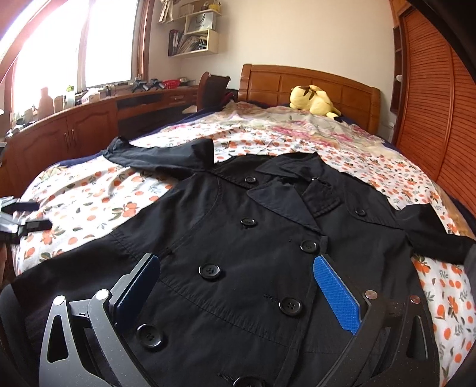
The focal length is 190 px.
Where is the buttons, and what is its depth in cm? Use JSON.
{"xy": [210, 271], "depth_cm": 19.2}
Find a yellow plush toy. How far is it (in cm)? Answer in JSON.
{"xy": [314, 100], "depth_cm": 124.7}
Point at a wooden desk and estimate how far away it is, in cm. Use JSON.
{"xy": [89, 119], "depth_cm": 76.4}
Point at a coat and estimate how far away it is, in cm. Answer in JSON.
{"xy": [253, 238], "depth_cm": 24.5}
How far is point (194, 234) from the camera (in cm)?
24.3
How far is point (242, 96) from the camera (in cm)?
163.4
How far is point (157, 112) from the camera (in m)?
1.331
